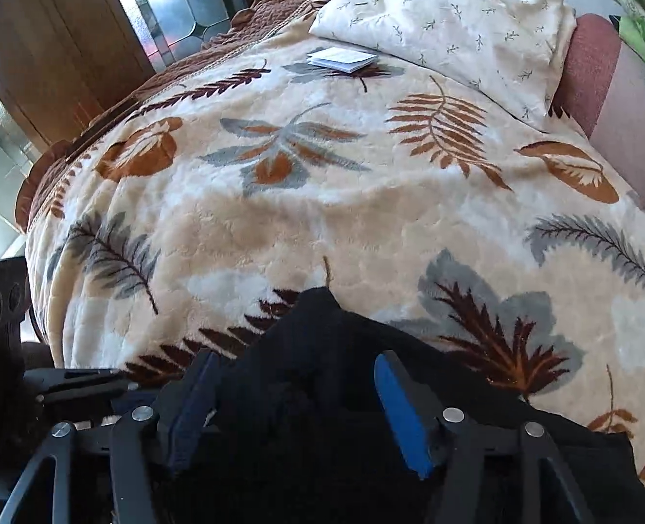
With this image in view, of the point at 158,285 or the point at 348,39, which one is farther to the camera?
the point at 348,39

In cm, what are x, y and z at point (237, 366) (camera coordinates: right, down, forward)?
(-5.2, 6.5, 17.3)

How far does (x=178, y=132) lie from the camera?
0.939 feet

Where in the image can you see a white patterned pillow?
(444,19)

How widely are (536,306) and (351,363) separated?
155 millimetres

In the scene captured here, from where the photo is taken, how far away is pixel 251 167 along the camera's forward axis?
25.0 cm

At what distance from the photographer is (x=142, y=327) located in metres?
0.185

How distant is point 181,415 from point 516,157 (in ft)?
1.154

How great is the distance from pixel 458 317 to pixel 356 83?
30.4cm

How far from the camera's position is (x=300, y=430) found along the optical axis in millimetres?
147

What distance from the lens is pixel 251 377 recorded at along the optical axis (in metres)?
0.166

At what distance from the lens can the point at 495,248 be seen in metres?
0.213

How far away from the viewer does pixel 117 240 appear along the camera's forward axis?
0.227m

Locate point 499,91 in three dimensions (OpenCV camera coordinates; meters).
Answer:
(0.236, -0.223, 0.293)

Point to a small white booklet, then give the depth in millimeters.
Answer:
(341, 59), 342 millimeters

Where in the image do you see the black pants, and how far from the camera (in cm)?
(324, 427), 14.9 cm

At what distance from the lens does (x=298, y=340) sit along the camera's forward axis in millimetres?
172

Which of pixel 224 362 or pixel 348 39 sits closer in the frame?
pixel 224 362

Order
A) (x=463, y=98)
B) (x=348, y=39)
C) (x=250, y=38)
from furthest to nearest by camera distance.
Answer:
(x=250, y=38) → (x=348, y=39) → (x=463, y=98)

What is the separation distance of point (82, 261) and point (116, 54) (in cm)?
73.1
